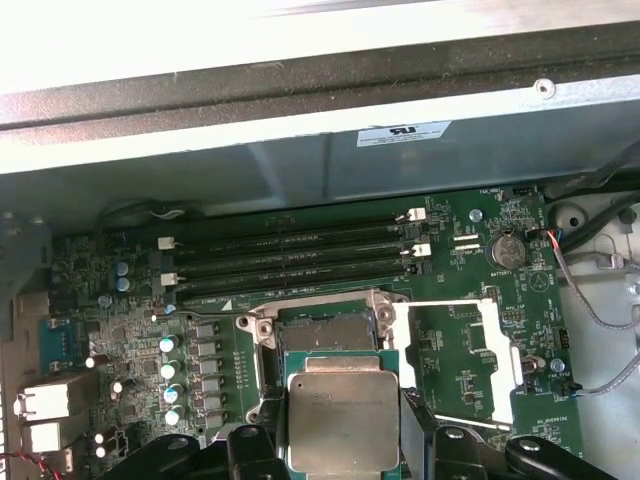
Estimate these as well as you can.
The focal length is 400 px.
<question>How far off is point column 337, row 72 from whoever took this picture?
[A] 9 cm
[B] 30 cm
[C] 16 cm
[D] 54 cm</question>
<answer>A</answer>
<question>How far off is the cpu seen at column 343, row 404 from whoever took this picture?
[A] 22 cm
[B] 50 cm
[C] 14 cm
[D] 33 cm</question>
<answer>C</answer>
<question>How far off is the cover seen at column 452, row 303 from whoever took this picture?
[A] 12 cm
[B] 23 cm
[C] 47 cm</question>
<answer>B</answer>
<question>How far off is the coin battery seen at column 507, row 250 from whoever took this picture?
[A] 23 cm
[B] 12 cm</question>
<answer>A</answer>
<question>How far off is point column 281, row 49 from whoever took this picture?
[A] 27 cm
[B] 15 cm</question>
<answer>A</answer>
<question>How far off is point column 600, row 436 from whoever took this picture?
[A] 24 cm
[B] 48 cm</question>
<answer>A</answer>
